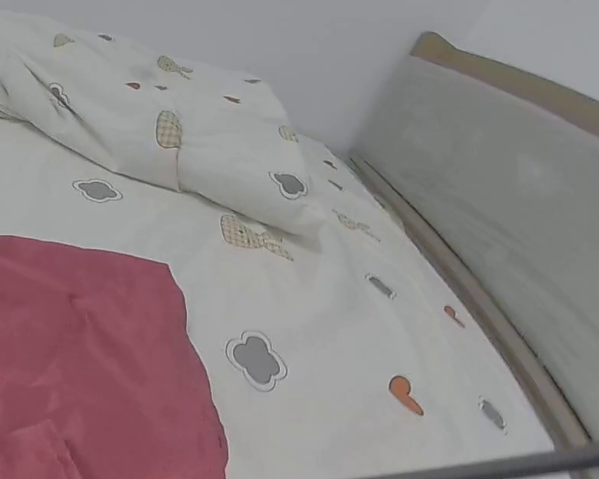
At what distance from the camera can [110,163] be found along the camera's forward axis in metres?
0.396

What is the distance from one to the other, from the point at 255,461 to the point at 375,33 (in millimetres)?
1132

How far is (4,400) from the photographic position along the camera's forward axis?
0.446 feet

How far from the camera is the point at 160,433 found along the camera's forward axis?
165 millimetres

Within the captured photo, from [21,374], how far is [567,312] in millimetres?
630

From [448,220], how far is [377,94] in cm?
53.8

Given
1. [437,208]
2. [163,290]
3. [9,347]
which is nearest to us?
[9,347]

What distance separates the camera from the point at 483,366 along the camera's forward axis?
478mm

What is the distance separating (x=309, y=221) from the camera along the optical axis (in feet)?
1.468

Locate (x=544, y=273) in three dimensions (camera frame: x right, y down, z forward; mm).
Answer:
(365, 33, 569)

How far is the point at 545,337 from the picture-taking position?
0.534 m

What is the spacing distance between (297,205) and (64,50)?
0.493 m

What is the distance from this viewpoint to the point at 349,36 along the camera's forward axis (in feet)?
3.460

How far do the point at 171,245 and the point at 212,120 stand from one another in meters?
0.247

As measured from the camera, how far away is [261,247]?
16.29 inches

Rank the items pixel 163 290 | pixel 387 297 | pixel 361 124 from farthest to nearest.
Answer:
pixel 361 124, pixel 387 297, pixel 163 290

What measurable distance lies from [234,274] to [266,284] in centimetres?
3.1

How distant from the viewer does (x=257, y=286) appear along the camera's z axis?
1.128ft

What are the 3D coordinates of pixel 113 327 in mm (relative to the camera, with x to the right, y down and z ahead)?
(-107, 48, 208)

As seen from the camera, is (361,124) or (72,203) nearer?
(72,203)

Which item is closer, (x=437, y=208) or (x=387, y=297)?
(x=387, y=297)

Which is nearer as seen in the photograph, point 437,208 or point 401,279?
point 401,279

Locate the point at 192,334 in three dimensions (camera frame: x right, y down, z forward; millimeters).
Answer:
(-70, 61, 251)
